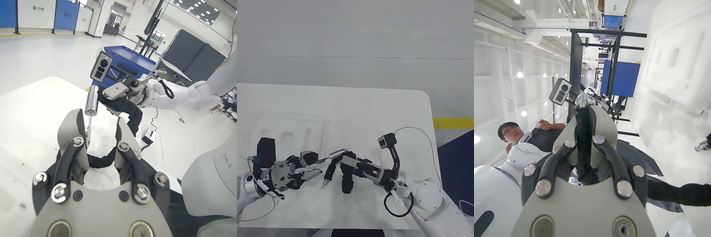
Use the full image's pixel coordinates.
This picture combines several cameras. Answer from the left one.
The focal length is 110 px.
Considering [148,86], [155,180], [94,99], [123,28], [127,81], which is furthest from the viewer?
[123,28]

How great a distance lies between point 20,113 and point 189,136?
2.528 metres

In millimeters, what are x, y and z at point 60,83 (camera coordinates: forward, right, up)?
(560, -325, 198)

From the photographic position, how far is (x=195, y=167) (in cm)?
38.9

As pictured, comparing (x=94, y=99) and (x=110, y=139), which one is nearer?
(x=94, y=99)

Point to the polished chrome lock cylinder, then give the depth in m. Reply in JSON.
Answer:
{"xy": [90, 101], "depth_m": 0.147}

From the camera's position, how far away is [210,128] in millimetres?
2969

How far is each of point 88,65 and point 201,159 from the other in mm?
2791

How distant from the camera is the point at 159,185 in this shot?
6.9 cm

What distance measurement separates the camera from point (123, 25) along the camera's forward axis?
571.1 cm

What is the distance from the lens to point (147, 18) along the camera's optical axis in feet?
17.499

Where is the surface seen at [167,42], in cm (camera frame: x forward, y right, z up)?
(521.1, 226.5, 355.5)

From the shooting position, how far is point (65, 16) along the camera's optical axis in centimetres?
323.9

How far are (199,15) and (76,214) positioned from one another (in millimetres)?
7134

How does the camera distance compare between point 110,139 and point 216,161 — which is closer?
point 216,161

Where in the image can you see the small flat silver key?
(88, 129)

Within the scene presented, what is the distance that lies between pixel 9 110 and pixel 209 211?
69.3 cm

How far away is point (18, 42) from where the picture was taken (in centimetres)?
198.8

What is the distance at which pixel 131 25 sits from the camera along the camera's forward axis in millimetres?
5626
